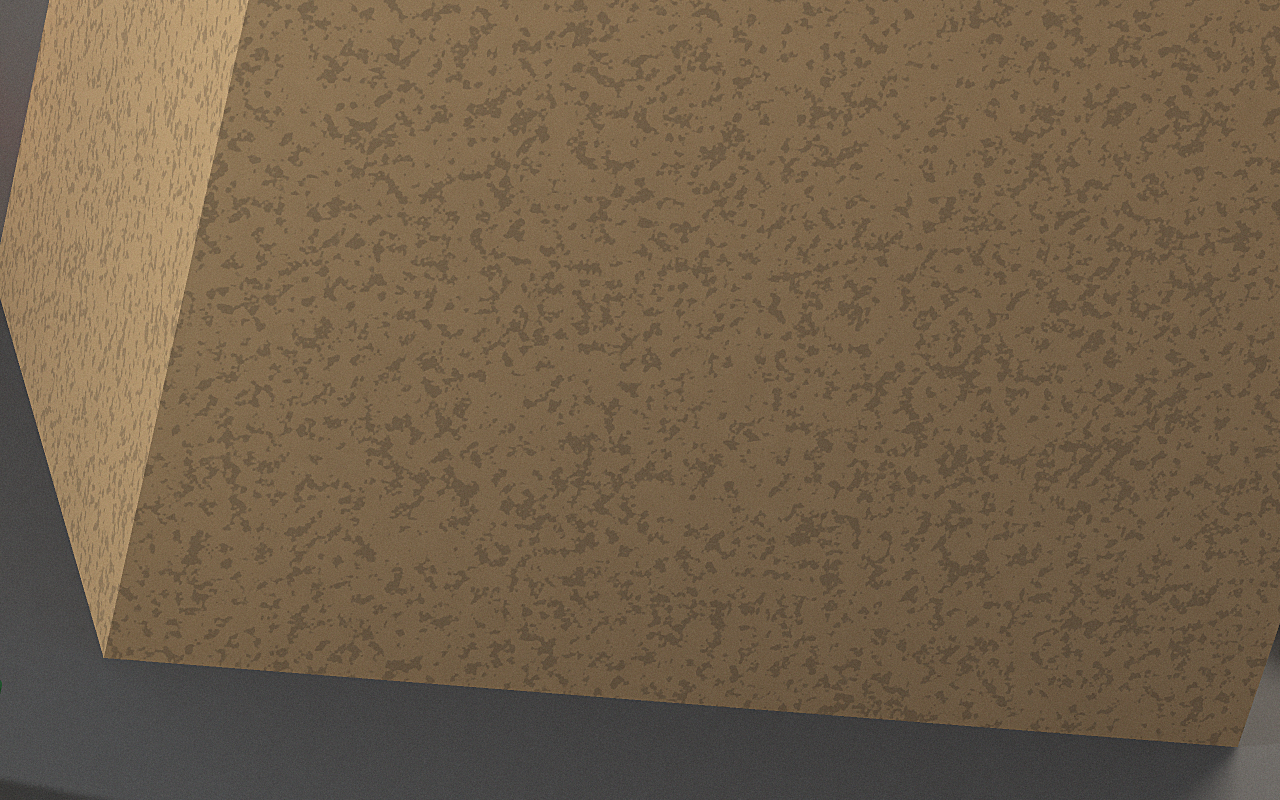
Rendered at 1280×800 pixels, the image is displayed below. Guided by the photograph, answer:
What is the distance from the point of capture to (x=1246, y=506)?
47.62 inches

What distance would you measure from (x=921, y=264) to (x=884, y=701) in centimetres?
12.3

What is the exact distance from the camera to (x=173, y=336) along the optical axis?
1.112 m

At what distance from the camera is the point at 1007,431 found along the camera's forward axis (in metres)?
1.181

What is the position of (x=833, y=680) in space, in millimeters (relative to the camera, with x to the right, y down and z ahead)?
(48, 70, 1204)

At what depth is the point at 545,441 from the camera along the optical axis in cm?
115.0

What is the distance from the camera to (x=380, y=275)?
3.664ft

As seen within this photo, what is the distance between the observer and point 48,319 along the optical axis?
1244 mm

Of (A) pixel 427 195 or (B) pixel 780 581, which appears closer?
(A) pixel 427 195

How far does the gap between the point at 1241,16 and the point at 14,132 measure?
0.419 meters

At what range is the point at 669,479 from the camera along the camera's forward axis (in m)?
1.163

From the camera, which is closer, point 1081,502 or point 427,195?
point 427,195

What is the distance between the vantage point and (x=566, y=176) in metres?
1.116

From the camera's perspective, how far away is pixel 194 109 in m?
1.114

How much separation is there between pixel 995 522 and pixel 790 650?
0.060 m

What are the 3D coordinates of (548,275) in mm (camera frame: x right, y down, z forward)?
(-21, -29, 1128)

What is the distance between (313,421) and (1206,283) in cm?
22.2

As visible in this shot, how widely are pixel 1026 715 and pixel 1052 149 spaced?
160 mm

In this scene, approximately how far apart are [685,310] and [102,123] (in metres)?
0.166

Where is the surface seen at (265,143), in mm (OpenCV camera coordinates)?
(-85, -58, 1093)
